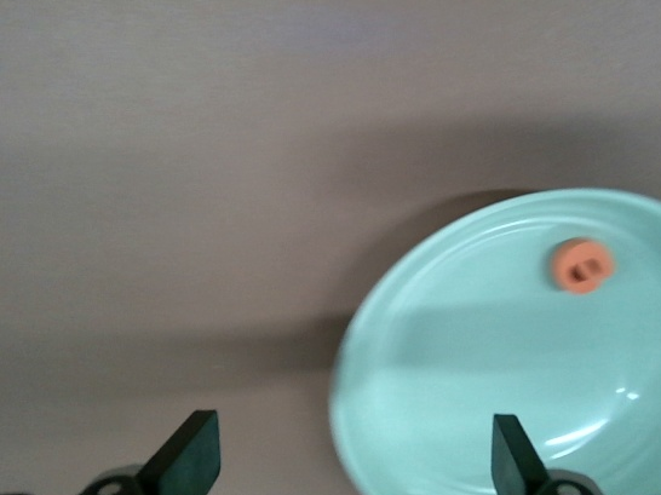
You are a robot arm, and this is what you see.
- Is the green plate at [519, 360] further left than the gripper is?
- no
